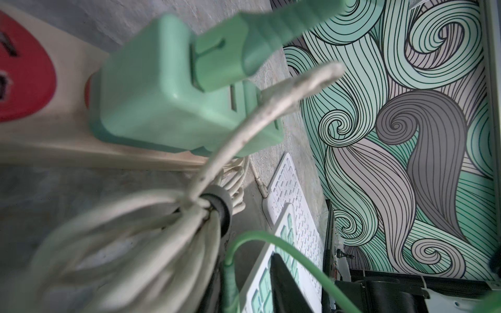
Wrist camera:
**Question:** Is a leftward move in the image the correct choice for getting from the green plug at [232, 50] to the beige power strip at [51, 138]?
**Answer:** yes

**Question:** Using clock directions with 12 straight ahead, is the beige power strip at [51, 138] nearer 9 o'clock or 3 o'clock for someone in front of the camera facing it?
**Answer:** 3 o'clock

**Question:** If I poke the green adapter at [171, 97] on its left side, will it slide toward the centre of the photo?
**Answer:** yes

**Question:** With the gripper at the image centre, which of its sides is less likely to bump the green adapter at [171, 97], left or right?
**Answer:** right

